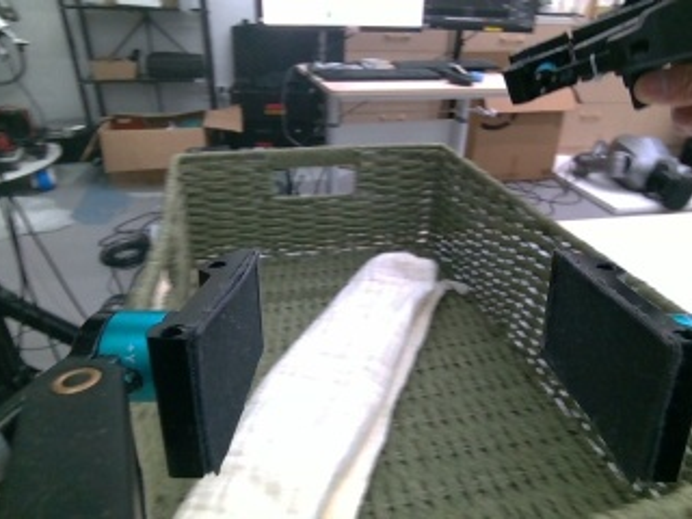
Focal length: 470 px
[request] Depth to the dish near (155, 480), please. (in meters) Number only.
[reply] no dish in view
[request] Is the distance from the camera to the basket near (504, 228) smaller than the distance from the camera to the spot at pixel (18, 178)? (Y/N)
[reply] Y
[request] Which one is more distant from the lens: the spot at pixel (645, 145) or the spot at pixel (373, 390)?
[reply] spot at pixel (645, 145)
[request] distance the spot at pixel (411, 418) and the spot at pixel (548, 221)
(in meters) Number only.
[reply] 0.160
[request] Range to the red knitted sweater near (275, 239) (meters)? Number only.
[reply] can't see any red knitted sweater
